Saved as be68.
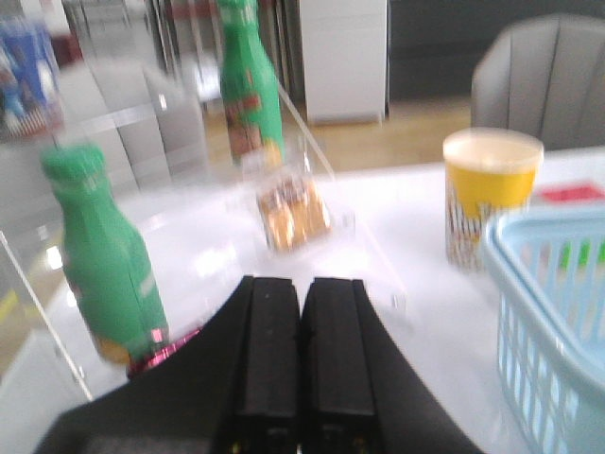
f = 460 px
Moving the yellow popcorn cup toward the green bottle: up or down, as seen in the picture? down
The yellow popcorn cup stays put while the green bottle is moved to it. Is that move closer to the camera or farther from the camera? farther
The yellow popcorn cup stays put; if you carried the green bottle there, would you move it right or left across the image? right
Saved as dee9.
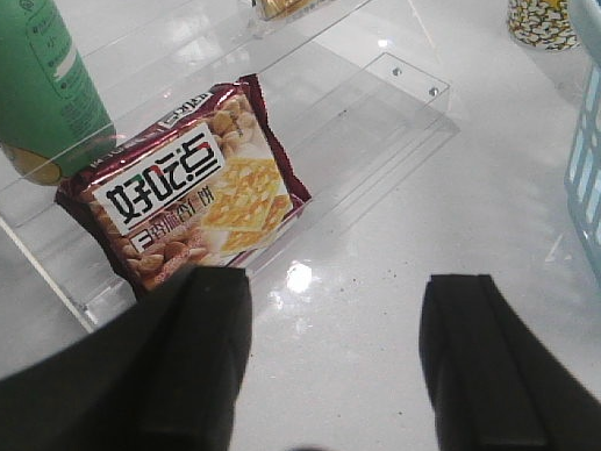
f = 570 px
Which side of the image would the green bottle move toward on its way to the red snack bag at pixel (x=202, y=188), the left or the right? right
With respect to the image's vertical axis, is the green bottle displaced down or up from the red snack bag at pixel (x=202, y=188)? up
